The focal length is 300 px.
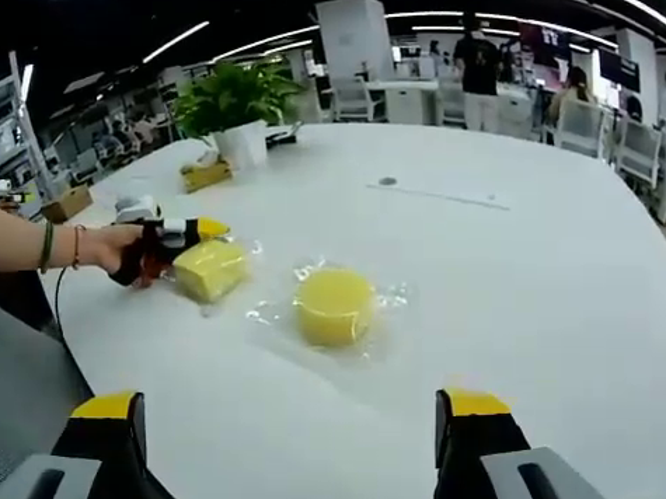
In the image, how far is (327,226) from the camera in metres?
0.467

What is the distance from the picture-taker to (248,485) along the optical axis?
0.164 meters

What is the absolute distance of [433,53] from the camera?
4552mm

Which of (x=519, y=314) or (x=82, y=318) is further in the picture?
(x=82, y=318)

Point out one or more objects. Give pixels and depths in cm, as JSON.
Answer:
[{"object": "round block", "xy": [334, 306], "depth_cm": 26.9}, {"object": "white table", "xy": [512, 285], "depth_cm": 31.0}, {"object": "small brown box", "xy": [206, 175], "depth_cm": 71.2}, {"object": "potted plant", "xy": [232, 96], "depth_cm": 64.9}, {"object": "squarish block", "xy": [211, 271], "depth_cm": 33.4}]

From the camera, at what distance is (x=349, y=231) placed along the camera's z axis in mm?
446

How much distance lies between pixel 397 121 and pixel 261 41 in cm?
344.2

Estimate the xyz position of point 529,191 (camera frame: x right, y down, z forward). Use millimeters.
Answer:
(410, -123, 507)

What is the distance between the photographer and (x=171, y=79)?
4390 mm

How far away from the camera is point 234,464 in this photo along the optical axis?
0.585ft

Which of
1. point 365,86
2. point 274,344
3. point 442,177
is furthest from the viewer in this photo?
point 365,86

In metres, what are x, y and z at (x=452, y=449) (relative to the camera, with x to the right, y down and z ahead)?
(0.038, 0.058, 0.069)

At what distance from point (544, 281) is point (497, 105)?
2.674 meters

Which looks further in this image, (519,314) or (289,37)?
(289,37)

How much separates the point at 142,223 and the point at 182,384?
253 mm

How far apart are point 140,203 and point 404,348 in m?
0.422

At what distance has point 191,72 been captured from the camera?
178.67 inches

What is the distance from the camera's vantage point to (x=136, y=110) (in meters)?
4.211
